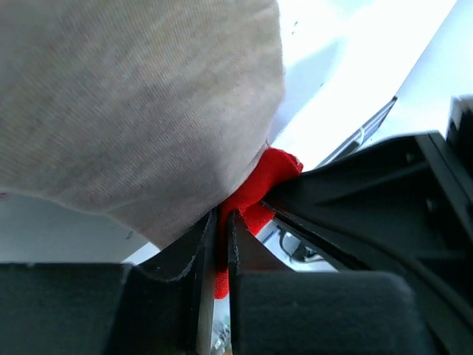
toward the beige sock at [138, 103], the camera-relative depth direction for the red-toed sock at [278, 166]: closer
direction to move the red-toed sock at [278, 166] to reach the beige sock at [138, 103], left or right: left
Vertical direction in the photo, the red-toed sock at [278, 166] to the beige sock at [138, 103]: up.
